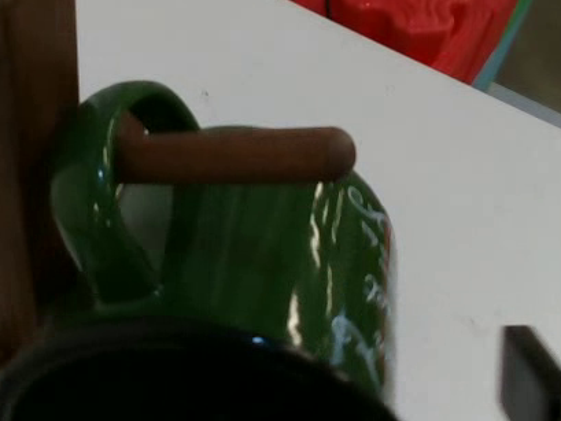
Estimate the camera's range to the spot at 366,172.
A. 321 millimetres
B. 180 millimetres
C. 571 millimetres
C
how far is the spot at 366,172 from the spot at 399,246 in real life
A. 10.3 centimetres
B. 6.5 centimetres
B
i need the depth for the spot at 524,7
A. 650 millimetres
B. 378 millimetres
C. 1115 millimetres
C
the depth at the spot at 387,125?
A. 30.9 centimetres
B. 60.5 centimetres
B
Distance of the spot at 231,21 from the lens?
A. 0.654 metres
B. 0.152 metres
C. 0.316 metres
A
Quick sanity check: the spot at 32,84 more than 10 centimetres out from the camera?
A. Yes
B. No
A
